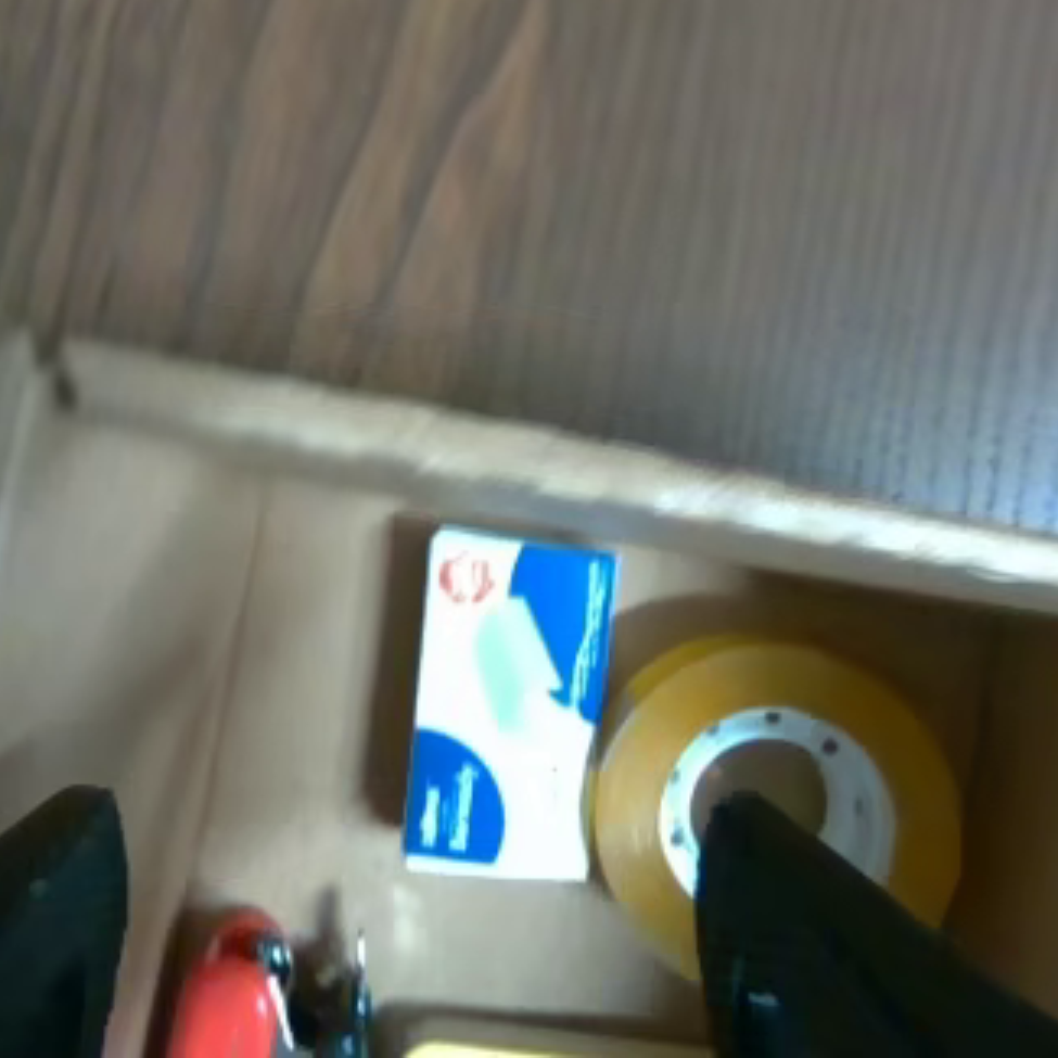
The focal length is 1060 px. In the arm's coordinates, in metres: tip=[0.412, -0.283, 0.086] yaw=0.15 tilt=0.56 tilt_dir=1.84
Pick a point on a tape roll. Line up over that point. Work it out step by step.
Tape roll: at (737, 695)
Spot straight below the gripper: (431, 733)
Gap right in the image ≈ 0.048 m
Gap up in the image ≈ 0.007 m
Image right, in the arm's axes = (cos(yaw), sin(yaw)) = (cos(0.15), sin(0.15)) = (0.989, 0.149)
Image up, in the arm's axes = (-sin(yaw), cos(yaw)) = (-0.149, 0.989)
Move = gap right * image right + gap up * image up = 0.048 * (0.989, 0.149) + 0.007 * (-0.149, 0.989) = (0.046, 0.014) m
New position = tip + move = (0.412, -0.283) + (0.046, 0.014) = (0.458, -0.269) m
Distance to move = sqrt(0.046^2 + 0.014^2) = 0.048 m
Lined up already (within 0.02 m)? 0.048 >= 0.02, so no
